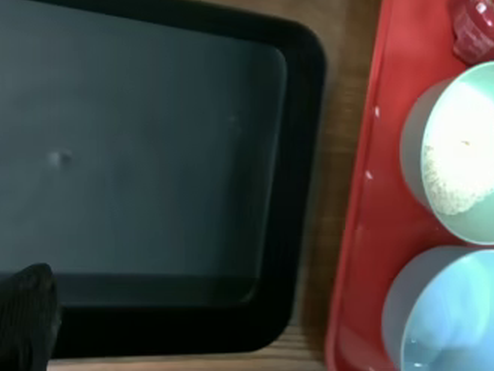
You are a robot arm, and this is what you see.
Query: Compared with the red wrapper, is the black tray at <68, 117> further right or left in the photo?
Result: left
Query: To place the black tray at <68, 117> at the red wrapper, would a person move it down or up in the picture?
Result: up
